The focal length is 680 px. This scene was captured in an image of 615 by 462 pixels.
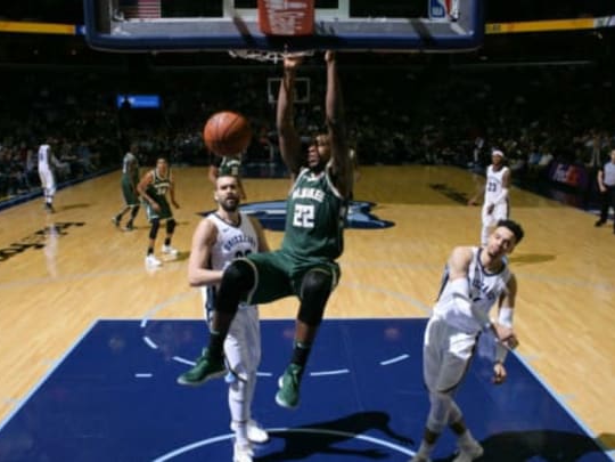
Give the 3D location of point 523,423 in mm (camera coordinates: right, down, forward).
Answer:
(1753, 1564, 5528)

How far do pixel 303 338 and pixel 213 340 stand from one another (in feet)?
1.90

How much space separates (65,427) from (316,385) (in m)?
2.19

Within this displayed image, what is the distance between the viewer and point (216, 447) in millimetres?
5072

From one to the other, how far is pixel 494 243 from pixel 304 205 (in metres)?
1.29

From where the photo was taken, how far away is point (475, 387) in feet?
20.4

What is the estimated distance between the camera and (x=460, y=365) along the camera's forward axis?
4.45m

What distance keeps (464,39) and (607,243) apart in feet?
27.0

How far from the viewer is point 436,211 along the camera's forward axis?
16.1 metres

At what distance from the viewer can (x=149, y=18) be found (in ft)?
18.4

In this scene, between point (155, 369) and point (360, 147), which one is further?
point (360, 147)

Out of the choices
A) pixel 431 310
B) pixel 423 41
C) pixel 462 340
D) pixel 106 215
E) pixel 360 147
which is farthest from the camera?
pixel 360 147

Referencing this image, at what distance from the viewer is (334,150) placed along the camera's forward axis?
3.90m

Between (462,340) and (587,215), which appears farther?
(587,215)

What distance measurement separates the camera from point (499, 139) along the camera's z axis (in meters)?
28.5

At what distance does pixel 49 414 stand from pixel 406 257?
710 centimetres

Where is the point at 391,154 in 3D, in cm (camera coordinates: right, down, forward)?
(365, -333, 2956)

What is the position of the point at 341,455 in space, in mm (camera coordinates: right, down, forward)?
(248, 1659, 4999)

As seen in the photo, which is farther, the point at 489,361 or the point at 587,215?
the point at 587,215

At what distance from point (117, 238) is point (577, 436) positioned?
31.4 feet

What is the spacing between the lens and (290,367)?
4.08 m

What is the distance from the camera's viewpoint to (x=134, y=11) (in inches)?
220

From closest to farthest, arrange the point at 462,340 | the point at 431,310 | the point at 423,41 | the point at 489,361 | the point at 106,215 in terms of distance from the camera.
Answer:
1. the point at 462,340
2. the point at 423,41
3. the point at 489,361
4. the point at 431,310
5. the point at 106,215
